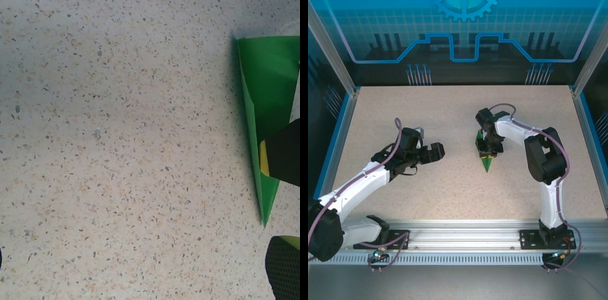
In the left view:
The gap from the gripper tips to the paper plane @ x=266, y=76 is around 26.9 cm.
